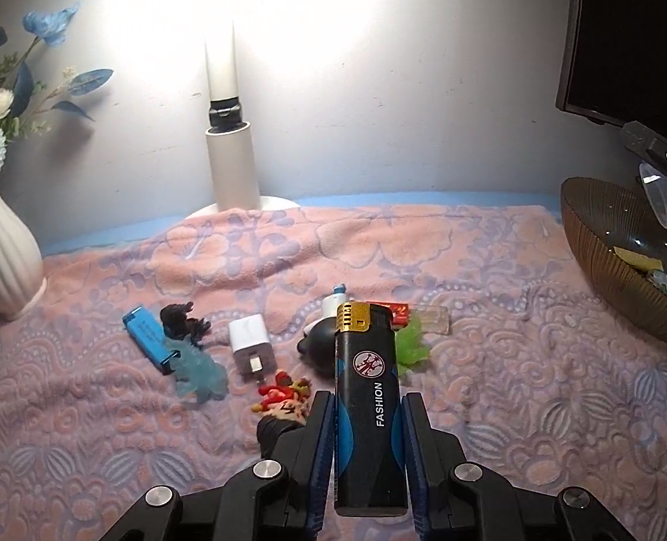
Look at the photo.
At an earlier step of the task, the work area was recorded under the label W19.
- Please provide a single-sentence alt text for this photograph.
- A robotic gripper holds a black and blue lighter above a patterned pink cloth scattered with small objects.
- How much further from the camera does the blue lighter at pixel [149, 338] appear to be than the surface at [163, 441] (centimeters)?
- The difference in camera distance, the blue lighter at pixel [149, 338] minus the surface at [163, 441], is 5.5 centimetres.
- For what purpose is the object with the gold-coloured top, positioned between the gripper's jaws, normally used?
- Producing a flame
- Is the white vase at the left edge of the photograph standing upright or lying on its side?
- The white vase is standing upright.
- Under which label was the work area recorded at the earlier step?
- The work area was recorded under the label W19.
